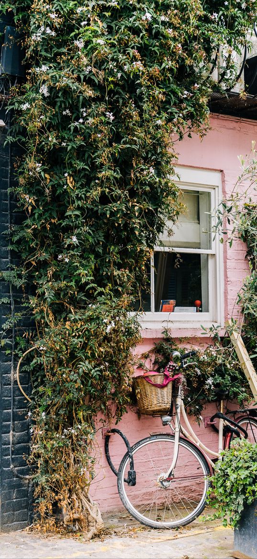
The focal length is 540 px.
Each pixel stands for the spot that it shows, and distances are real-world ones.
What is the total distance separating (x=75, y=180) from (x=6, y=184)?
690 millimetres

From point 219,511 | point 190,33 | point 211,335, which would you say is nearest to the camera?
point 219,511

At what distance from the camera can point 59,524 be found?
4.90 m

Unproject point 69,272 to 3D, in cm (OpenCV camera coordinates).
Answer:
(-52, -6, 480)

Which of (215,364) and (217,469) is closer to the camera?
(217,469)

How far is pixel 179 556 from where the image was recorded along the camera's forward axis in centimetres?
434

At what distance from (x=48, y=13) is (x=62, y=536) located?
443 cm

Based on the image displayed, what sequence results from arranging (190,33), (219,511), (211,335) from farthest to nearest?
(211,335) → (190,33) → (219,511)

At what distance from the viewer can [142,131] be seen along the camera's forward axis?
4.81 m

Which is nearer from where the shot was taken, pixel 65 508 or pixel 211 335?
pixel 65 508

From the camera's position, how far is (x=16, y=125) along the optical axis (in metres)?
4.89

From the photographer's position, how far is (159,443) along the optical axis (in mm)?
5434

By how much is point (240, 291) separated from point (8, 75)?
347cm

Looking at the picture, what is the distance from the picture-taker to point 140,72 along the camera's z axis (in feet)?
15.5

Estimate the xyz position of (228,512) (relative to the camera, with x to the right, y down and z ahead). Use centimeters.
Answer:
(78, 181, 423)

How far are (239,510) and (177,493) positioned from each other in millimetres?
1720

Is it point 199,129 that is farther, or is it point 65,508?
point 199,129

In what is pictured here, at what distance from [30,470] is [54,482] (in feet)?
0.83

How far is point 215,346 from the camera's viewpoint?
6.20 m

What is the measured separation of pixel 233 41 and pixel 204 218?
1.93m

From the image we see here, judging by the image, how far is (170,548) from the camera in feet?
14.9

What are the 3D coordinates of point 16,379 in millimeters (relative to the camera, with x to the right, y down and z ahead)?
(-1004, 901, 4902)

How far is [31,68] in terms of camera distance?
474 centimetres
